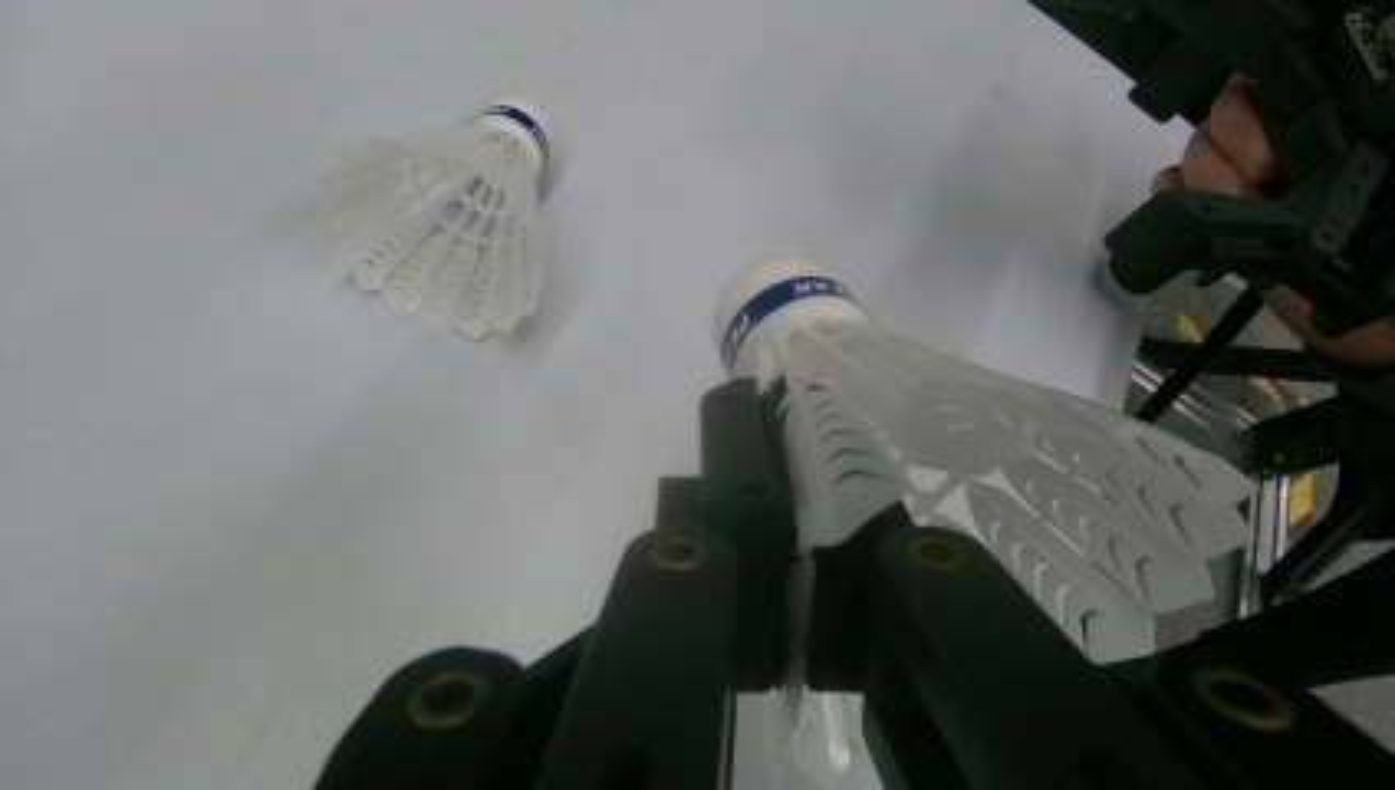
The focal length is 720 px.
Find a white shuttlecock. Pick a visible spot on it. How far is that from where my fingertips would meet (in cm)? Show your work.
Where the fingertips would meet: pixel (759, 442), depth: about 11.4 cm
White shuttlecock: pixel (432, 189), depth: about 23.9 cm
Forward = object depth - fingertip depth = 23.9 - 11.4 = 12.5 cm
Right of the fingertips: about -9.9 cm
Down from the fingertips: about -7.7 cm
Distance = sqrt(forward^2 + right^2 + down^2) = sqrt(12.5^2 + (-9.9)^2 + (-7.7)^2) = 17.7 cm
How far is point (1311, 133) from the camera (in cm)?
21.4
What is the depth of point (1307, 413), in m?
1.265
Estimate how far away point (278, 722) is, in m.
0.172
